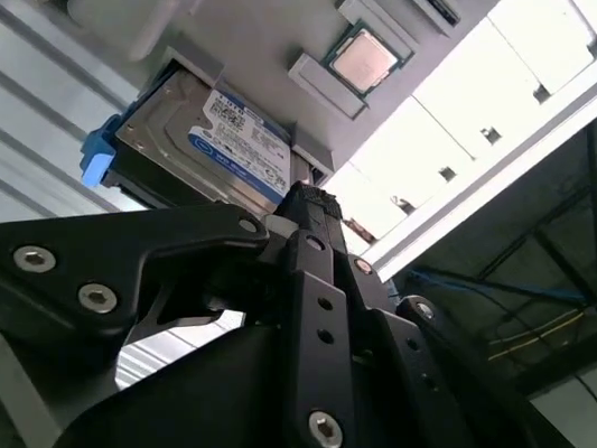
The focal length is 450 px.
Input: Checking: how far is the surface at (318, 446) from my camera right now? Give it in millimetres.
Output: 61 millimetres
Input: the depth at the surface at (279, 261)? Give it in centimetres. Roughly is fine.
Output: 11 centimetres
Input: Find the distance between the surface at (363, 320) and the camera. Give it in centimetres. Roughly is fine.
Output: 10 centimetres
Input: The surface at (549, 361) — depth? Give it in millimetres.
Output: 1527 millimetres
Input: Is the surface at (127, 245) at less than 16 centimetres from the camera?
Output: yes
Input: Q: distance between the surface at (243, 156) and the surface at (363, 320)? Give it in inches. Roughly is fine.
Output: 6 inches
